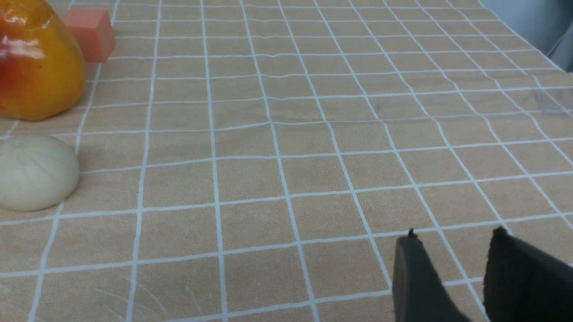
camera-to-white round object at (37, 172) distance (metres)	0.242
